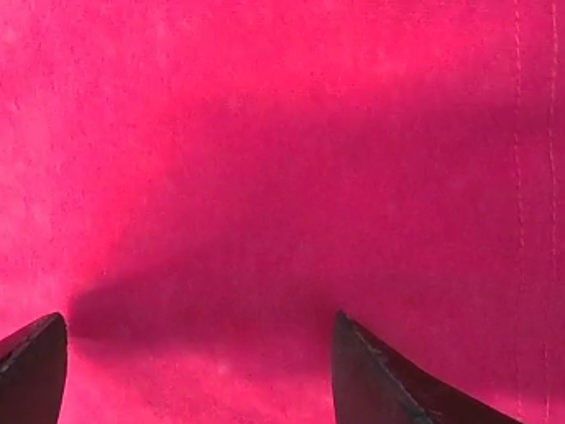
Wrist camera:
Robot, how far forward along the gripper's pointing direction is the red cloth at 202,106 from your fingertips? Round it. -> 3 cm
